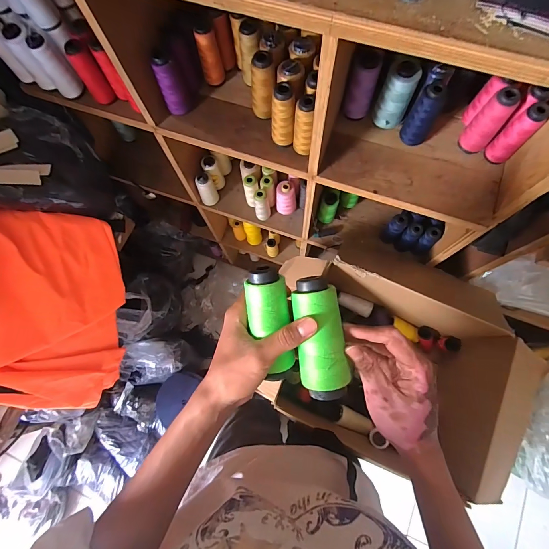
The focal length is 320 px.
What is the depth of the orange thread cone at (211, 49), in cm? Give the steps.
Edges: (201, 19), (218, 86)
True size ≈ 13.3 cm
Apparent size = √((218 - 201)² + (86 - 19)²) = 69 px
Depth = focal length · true size / apparent size = 320 · 13.3 / 69 = 61.7 cm
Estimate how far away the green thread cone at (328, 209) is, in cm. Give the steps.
Edges: (333, 189), (323, 224)
True size ≈ 9.9 cm
Apparent size = √((333 - 323)² + (224 - 189)²) = 36 px
Depth = focal length · true size / apparent size = 320 · 9.9 / 36 = 88.0 cm
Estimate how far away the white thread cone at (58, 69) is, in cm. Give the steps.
Edges: (31, 32), (77, 98)
True size ≈ 15.6 cm
Apparent size = √((77 - 31)² + (98 - 32)²) = 80 px
Depth = focal length · true size / apparent size = 320 · 15.6 / 80 = 62.4 cm
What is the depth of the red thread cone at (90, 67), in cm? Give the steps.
Edges: (69, 39), (108, 105)
True size ≈ 14.6 cm
Apparent size = √((108 - 69)² + (105 - 39)²) = 77 px
Depth = focal length · true size / apparent size = 320 · 14.6 / 77 = 60.7 cm
